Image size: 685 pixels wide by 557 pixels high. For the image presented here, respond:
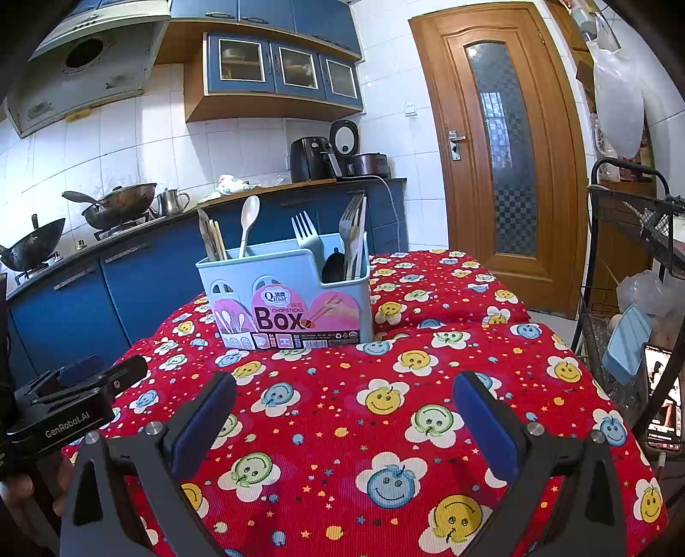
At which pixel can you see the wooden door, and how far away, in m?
(504, 142), 1.013 m

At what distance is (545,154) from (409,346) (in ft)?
4.62

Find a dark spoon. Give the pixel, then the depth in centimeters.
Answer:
(334,268), 28.7 centimeters

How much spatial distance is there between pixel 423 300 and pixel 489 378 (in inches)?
6.32

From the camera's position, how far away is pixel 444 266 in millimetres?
446

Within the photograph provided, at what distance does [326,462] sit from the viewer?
0.14 m

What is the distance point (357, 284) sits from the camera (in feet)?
0.81

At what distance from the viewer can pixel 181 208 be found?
0.99 metres

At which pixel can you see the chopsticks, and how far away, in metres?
(212,240), 0.298 metres

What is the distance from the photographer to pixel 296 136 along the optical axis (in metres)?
1.44

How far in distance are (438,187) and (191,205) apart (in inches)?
54.05

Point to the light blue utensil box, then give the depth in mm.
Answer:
[287,296], 254 mm

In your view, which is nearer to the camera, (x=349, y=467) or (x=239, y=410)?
(x=349, y=467)

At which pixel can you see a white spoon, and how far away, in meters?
(248, 223), 0.316 meters

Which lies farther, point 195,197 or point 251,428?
point 195,197

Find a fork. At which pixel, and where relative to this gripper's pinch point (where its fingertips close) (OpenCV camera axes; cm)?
(306, 234), offset (-4.4, -11.1, 17.0)

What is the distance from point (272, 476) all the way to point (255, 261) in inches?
7.41

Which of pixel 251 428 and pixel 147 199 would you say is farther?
pixel 147 199

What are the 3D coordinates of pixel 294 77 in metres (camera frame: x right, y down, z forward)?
(-0.261, -1.168, 1.014)

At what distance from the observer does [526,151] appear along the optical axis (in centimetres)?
95.8

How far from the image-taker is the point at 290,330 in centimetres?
27.0

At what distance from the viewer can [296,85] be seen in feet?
3.40

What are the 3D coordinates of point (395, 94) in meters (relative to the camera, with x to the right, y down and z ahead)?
(0.328, -1.288, 1.271)
